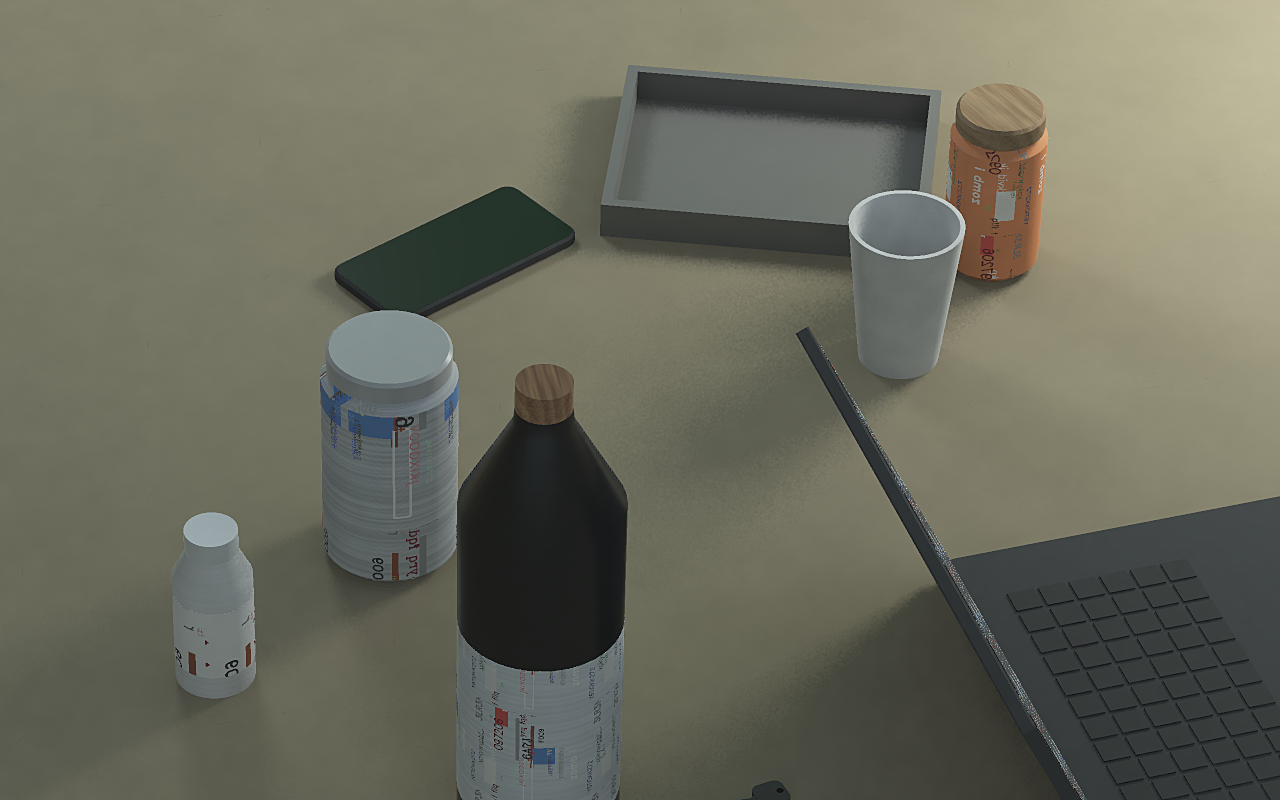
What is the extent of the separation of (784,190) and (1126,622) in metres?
0.47

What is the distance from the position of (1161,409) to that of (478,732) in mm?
586

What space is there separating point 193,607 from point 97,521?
0.585ft

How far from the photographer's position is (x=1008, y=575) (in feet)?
9.64

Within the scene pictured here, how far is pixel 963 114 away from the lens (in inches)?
122.96

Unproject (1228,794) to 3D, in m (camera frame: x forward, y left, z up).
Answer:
(2.797, -0.322, -0.216)

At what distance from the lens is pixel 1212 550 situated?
296.2 cm

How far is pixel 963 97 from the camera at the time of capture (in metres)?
3.14

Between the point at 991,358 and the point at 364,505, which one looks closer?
the point at 364,505

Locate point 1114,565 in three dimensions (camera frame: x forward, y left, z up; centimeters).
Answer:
(294.9, -27.4, -9.6)

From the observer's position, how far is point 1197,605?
9.584 ft

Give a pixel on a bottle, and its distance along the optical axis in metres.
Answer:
(213,610), 2.818 metres

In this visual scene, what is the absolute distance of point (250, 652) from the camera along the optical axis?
2854 mm

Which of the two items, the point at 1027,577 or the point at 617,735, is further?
the point at 1027,577

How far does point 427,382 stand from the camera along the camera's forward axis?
2857 millimetres

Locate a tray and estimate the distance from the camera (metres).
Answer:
(760,157), 3.276 metres

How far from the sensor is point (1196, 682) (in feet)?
9.42

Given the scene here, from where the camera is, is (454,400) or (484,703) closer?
(484,703)

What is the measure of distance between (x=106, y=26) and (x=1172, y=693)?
3.051ft
